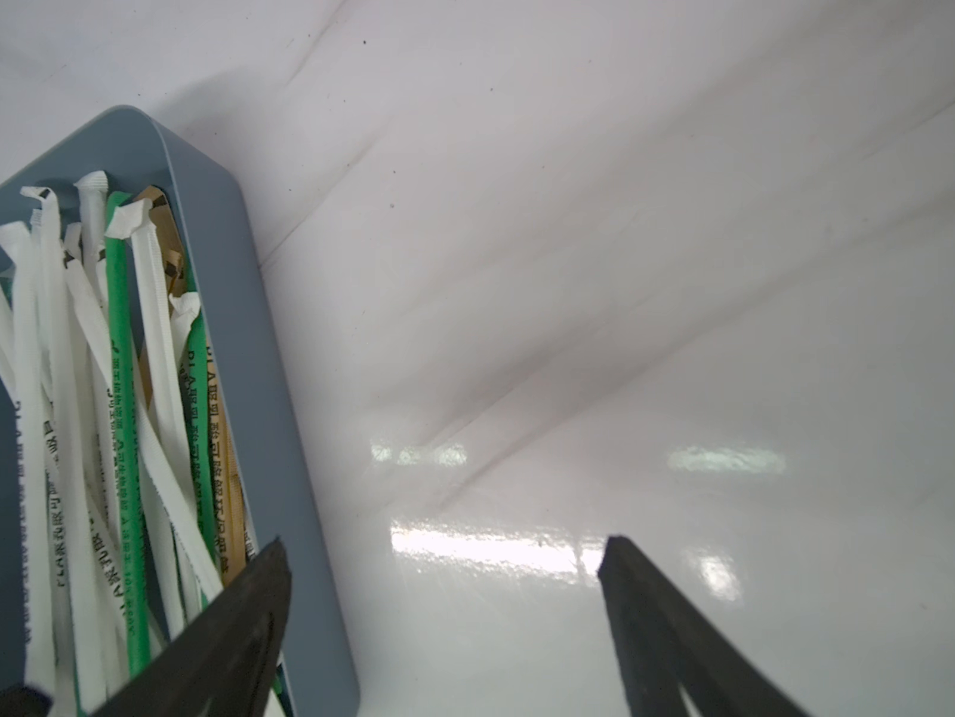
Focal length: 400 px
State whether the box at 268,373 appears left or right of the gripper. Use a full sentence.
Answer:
Relative to the gripper, the box at 268,373 is on the left.
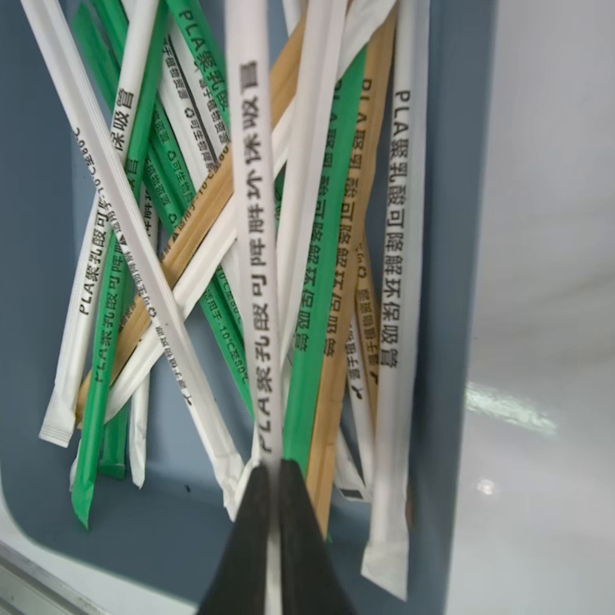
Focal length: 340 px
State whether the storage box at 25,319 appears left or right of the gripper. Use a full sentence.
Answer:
Relative to the gripper, the storage box at 25,319 is on the left.
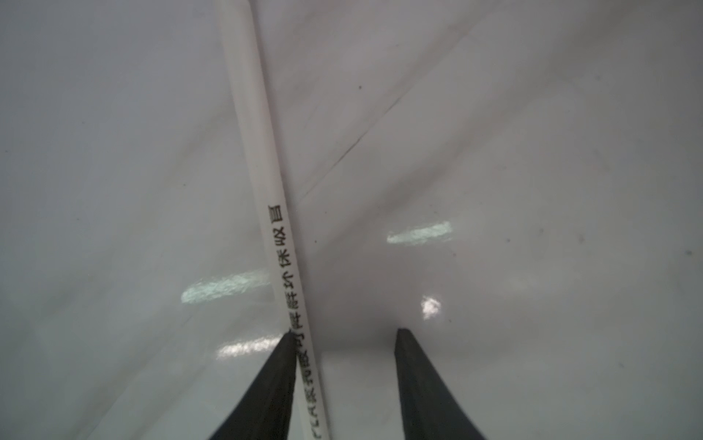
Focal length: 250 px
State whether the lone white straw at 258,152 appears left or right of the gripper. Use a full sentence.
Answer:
Relative to the gripper, the lone white straw at 258,152 is on the left.
